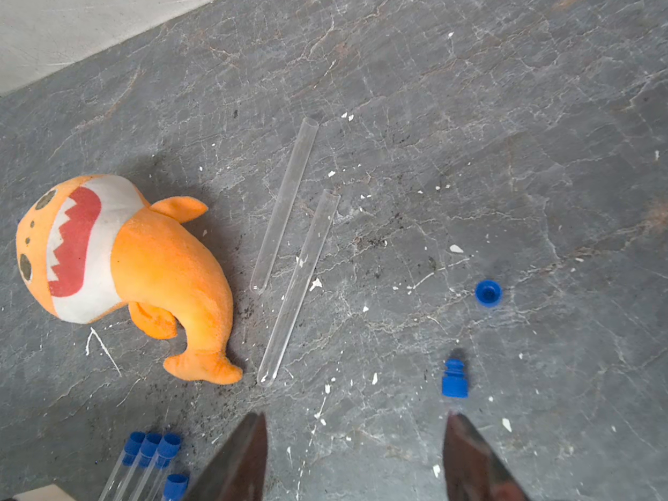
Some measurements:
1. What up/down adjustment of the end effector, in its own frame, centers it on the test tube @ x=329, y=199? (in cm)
down by 3.0 centimeters
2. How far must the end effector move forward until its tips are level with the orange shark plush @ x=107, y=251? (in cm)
~17.4 centimeters
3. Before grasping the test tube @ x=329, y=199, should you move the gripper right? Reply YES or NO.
NO
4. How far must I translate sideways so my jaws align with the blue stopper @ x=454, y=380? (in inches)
right by 2.3 inches
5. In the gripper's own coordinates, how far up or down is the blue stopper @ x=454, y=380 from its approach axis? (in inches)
down by 3.6 inches
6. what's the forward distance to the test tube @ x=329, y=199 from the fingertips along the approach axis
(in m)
~0.215 meters
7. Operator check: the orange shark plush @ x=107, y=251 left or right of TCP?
left
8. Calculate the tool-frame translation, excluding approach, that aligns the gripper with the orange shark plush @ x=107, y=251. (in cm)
left by 19.4 centimeters; down by 5.3 centimeters
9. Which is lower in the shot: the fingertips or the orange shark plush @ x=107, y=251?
the fingertips
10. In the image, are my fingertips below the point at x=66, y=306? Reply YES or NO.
YES
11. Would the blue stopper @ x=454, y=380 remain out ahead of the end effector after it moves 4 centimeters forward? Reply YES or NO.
YES
